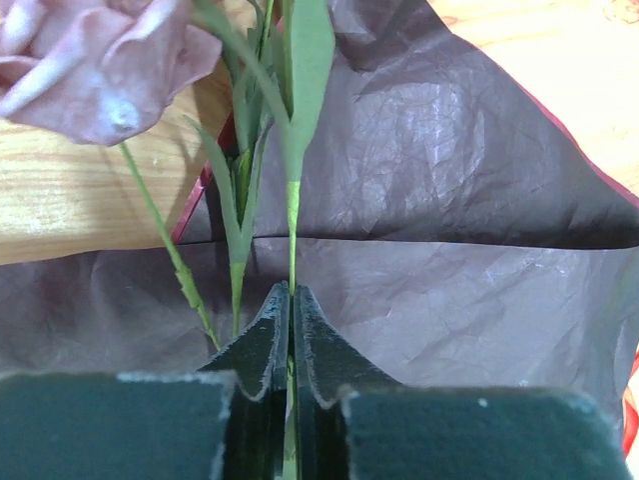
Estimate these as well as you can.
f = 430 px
Which of these is closer to the viewer: the spot at (232, 311) or the spot at (51, 91)?
The spot at (51, 91)
So how far away from us is the spot at (515, 99) in this picture?
0.173 m
How far is the spot at (601, 109) away from the spot at (630, 415)?
0.183 m
